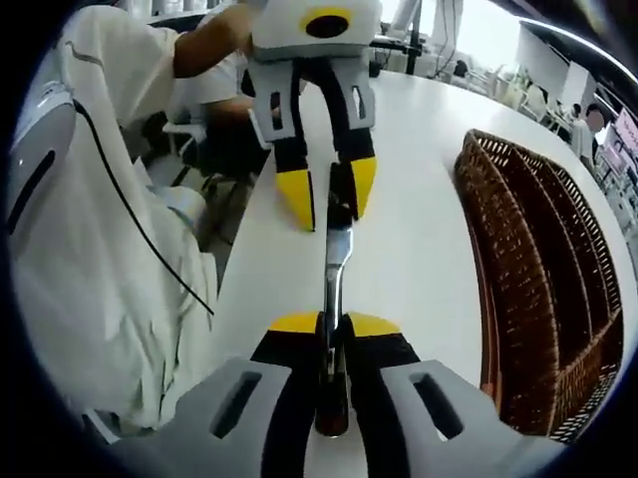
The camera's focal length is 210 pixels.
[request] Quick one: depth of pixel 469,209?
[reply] Around 17.6 centimeters.
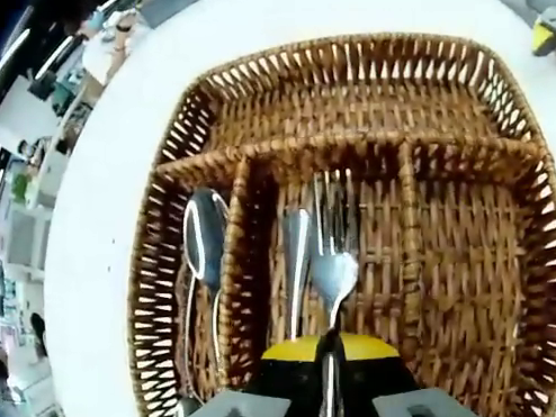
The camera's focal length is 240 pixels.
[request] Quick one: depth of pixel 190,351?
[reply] Around 14.9 centimeters.
